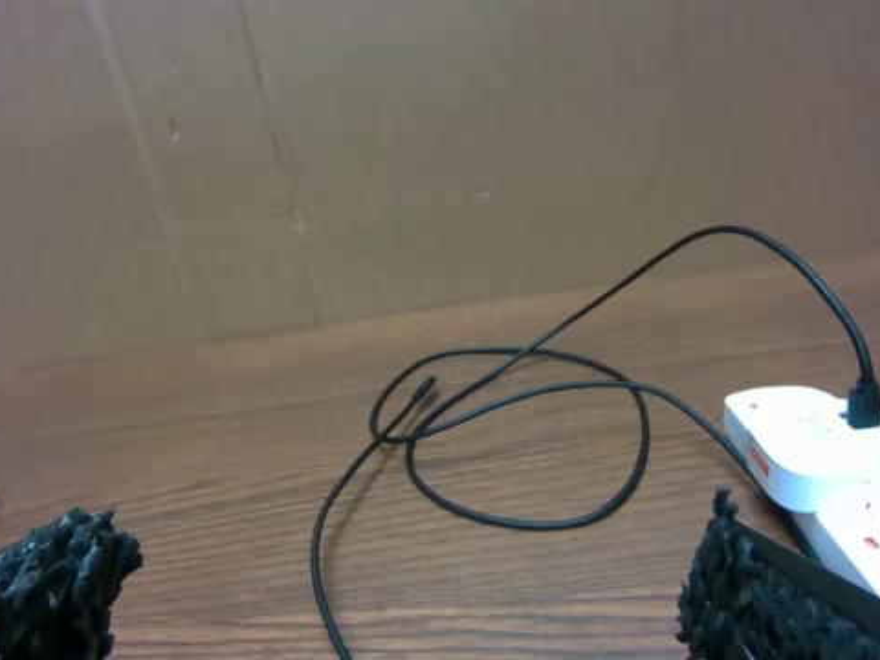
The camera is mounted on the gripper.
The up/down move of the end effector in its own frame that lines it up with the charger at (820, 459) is 0.100 m down.
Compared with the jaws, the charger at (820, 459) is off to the right.
